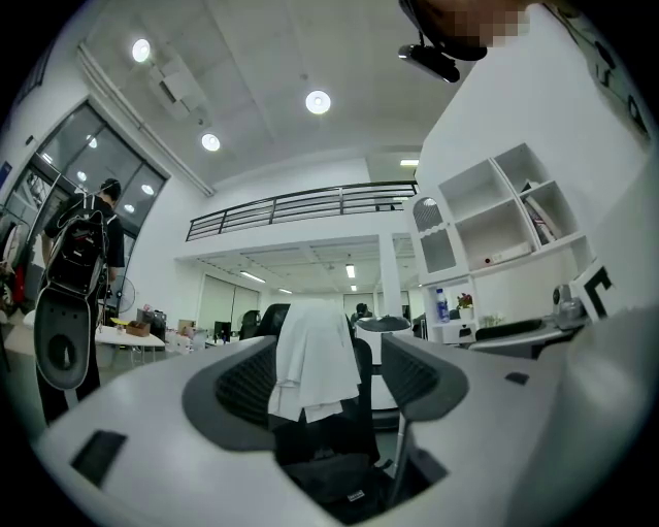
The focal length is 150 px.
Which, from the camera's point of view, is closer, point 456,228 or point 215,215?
point 456,228

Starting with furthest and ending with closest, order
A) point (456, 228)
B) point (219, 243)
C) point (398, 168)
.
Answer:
point (398, 168), point (219, 243), point (456, 228)

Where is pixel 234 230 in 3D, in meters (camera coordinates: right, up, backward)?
(-2.328, 0.809, -3.478)

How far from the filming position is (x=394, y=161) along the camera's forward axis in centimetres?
385.6

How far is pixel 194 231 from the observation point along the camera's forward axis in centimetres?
383.4

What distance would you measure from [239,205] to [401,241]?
13.410ft

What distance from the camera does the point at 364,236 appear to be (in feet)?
8.948

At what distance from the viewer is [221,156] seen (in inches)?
147.16

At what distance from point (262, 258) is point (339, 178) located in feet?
9.620

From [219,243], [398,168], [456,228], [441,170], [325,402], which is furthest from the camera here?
[398,168]

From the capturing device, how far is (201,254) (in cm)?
326.9

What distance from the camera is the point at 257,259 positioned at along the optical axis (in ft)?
13.723

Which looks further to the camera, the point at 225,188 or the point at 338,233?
the point at 225,188

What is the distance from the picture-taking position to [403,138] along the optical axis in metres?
3.327

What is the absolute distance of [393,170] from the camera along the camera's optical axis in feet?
13.592

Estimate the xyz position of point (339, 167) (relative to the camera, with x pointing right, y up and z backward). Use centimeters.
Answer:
(26.9, 259.1, -382.6)

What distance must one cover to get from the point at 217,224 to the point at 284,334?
14.819ft

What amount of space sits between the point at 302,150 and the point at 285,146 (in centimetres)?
52.4

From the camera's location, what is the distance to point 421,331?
1.579 m

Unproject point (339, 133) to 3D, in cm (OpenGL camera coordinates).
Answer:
(26.0, 349.9, -348.7)

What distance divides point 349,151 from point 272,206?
253.8 centimetres

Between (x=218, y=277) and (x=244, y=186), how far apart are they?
330.5cm

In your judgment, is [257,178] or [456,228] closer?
[456,228]
